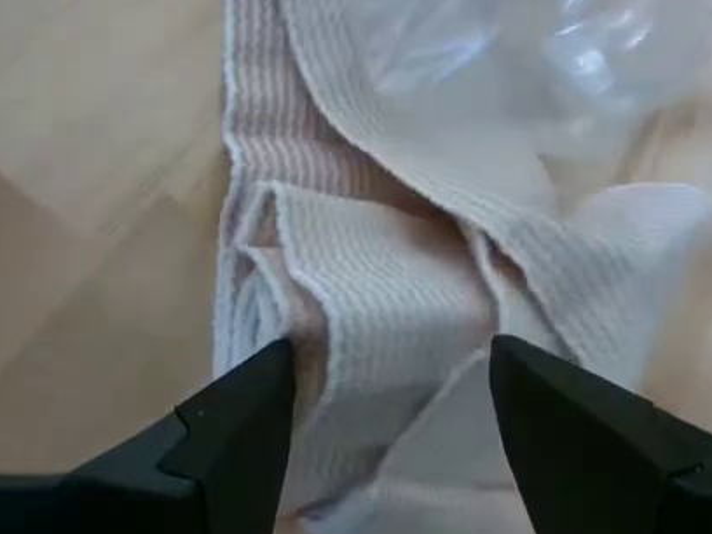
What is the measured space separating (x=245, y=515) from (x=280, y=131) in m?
0.096

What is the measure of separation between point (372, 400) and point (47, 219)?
76mm

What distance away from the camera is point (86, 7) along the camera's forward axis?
0.386ft

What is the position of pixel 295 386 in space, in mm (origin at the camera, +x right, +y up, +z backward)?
(-11, -23, -107)

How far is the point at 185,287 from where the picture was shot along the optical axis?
0.425 ft

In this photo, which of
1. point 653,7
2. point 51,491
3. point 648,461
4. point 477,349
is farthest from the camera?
point 653,7

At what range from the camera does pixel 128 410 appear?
4.80 inches

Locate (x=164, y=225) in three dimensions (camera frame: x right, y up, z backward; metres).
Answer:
(-0.044, 0.009, -0.127)

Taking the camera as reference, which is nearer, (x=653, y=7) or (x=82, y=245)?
(x=82, y=245)

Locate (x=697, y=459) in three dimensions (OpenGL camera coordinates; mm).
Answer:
(37, -21, -62)

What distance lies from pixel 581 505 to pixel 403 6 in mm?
139

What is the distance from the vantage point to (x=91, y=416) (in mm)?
118

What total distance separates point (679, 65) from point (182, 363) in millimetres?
253

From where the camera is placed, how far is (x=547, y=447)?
84 millimetres

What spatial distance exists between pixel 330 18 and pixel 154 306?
87mm

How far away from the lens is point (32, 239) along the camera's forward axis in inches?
4.39

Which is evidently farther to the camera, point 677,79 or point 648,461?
point 677,79

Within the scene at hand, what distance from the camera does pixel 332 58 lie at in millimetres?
148

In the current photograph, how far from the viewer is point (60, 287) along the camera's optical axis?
114 mm

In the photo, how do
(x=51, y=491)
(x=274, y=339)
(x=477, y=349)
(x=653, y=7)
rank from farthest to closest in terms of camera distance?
1. (x=653, y=7)
2. (x=477, y=349)
3. (x=274, y=339)
4. (x=51, y=491)

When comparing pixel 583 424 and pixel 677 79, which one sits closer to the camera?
pixel 583 424

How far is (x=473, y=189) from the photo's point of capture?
0.149 meters
